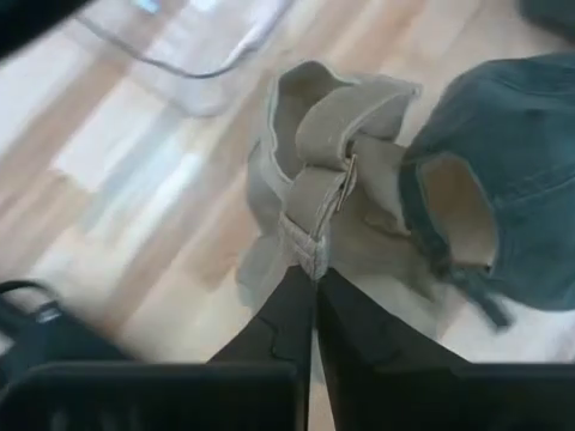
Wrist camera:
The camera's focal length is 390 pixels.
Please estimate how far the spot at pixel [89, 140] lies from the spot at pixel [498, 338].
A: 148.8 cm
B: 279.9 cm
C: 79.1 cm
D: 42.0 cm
D
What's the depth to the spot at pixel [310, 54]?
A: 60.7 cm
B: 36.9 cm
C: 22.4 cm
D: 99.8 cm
B
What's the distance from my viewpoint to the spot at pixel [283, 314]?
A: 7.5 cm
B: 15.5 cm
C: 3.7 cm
A
